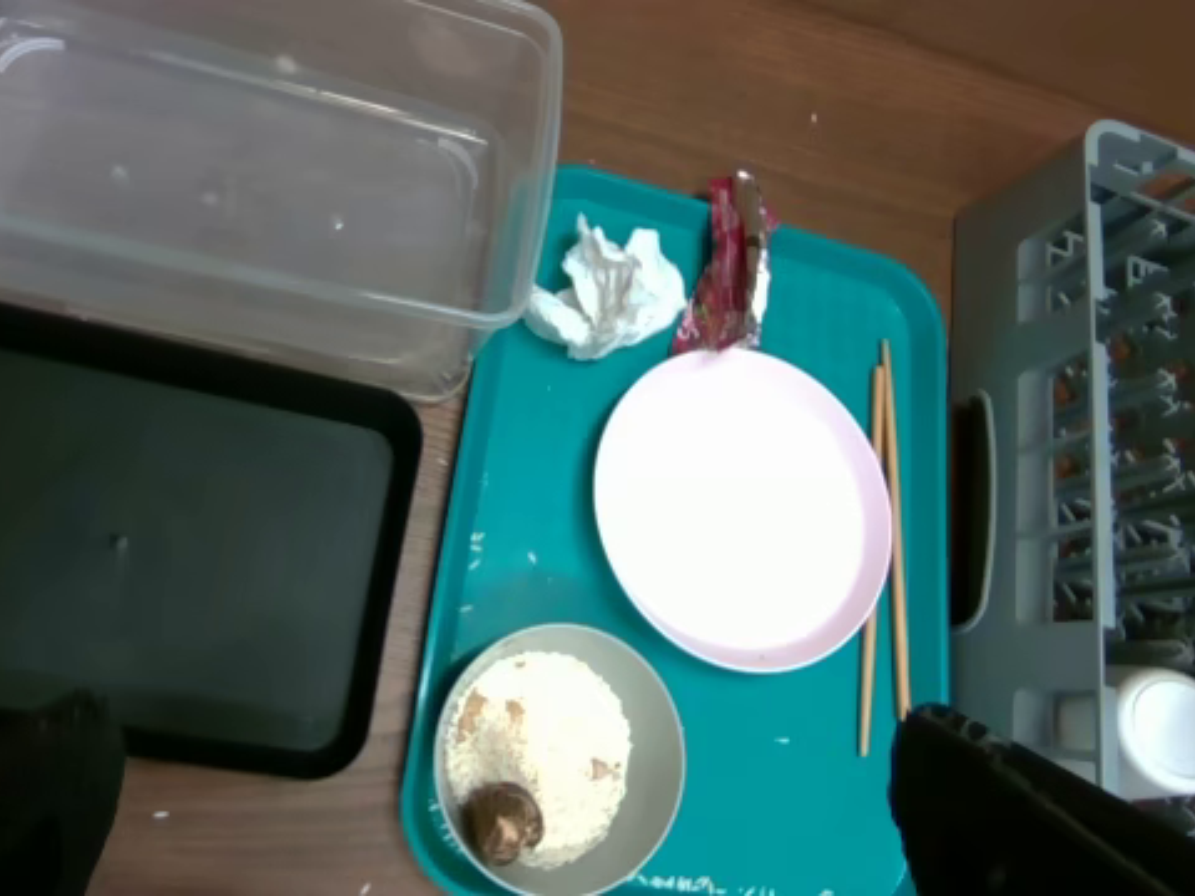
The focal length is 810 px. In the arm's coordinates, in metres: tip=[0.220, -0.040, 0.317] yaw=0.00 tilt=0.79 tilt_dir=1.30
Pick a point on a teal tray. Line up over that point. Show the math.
Teal tray: at (782, 830)
Spot straight below the gripper: (334, 703)
Error right in the image ≈ 0.239 m
Error up in the image ≈ -0.063 m
Image right, in the arm's axes = (cos(yaw), sin(yaw)) = (cos(0.00), sin(0.00)) = (1.000, 0.000)
Image up, in the arm's axes = (-sin(yaw), cos(yaw)) = (0.000, 1.000)
Move = error right * image right + error up * image up = 0.239 * (1.000, 0.000) + (-0.063) * (0.000, 1.000) = (0.239, -0.063) m
Goal = tip + move = (0.220, -0.040) + (0.239, -0.063) = (0.459, -0.103) m
Distance to move = sqrt(0.239^2 + (-0.063)^2) = 0.247 m
Lined up already (within 0.02 m)? 0.247 >= 0.02, so no
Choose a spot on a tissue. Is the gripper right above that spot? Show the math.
Tissue: at (621, 302)
Spot straight below the gripper: (334, 703)
Error right in the image ≈ 0.140 m
Error up in the image ≈ 0.219 m
Image right, in the arm's axes = (cos(yaw), sin(yaw)) = (cos(0.00), sin(0.00)) = (1.000, 0.000)
Image up, in the arm's axes = (-sin(yaw), cos(yaw)) = (0.000, 1.000)
Move = error right * image right + error up * image up = 0.140 * (1.000, 0.000) + 0.219 * (0.000, 1.000) = (0.140, 0.219) m
Goal = tip + move = (0.220, -0.040) + (0.140, 0.219) = (0.360, 0.179) m
Distance to move = sqrt(0.140^2 + 0.219^2) = 0.260 m
Lined up (within 0.02 m)? 0.260 >= 0.02, so no
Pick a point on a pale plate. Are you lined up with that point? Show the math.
Pale plate: at (743, 496)
Spot straight below the gripper: (334, 703)
Error right in the image ≈ 0.227 m
Error up in the image ≈ 0.119 m
Image right, in the arm's axes = (cos(yaw), sin(yaw)) = (cos(0.00), sin(0.00)) = (1.000, 0.000)
Image up, in the arm's axes = (-sin(yaw), cos(yaw)) = (0.000, 1.000)
Move = error right * image right + error up * image up = 0.227 * (1.000, 0.000) + 0.119 * (0.000, 1.000) = (0.227, 0.119) m
Goal = tip + move = (0.220, -0.040) + (0.227, 0.119) = (0.447, 0.079) m
Distance to move = sqrt(0.227^2 + 0.119^2) = 0.256 m
Lined up (within 0.02 m)? 0.256 >= 0.02, so no
